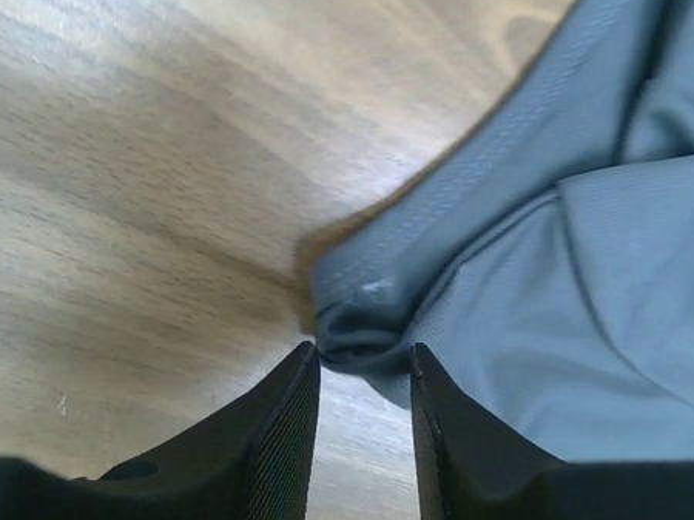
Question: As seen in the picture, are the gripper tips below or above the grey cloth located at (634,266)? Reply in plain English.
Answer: In the picture, the gripper tips are below the grey cloth located at (634,266).

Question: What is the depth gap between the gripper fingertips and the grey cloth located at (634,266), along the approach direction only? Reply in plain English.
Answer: Depth-wise, along the approach, the grey cloth lies in front of the fingers by 4.1 cm.

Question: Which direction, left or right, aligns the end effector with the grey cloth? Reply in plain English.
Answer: With the gripper as reference, the grey cloth sits to the right.

